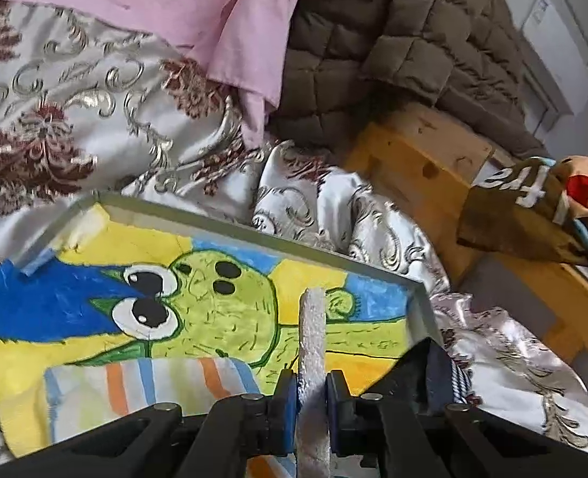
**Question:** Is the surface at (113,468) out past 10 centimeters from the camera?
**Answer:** No.

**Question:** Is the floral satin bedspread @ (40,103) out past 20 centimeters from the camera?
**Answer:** Yes.

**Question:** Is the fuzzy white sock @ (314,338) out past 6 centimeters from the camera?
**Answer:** Yes.

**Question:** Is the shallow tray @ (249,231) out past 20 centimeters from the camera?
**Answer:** Yes.

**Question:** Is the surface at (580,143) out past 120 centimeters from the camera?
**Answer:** Yes.

